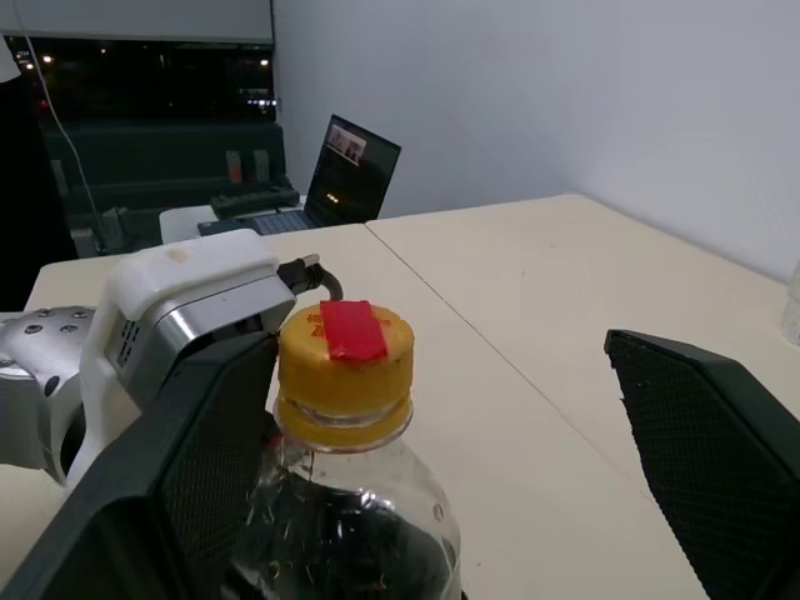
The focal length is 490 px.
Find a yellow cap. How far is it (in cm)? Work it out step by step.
Pixel: (338, 405)
Edges: (279, 377), (411, 379)
Span in pixels = √((411 - 279)² + (379 - 377)²) = 132 px
Real span ≈ 2.5 cm
Depth = focal length · real span / span in pixels = 490 · 2.5 / 132 = 9.3 cm
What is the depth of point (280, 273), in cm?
16.0
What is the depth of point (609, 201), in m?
0.780
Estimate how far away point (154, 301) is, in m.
0.113
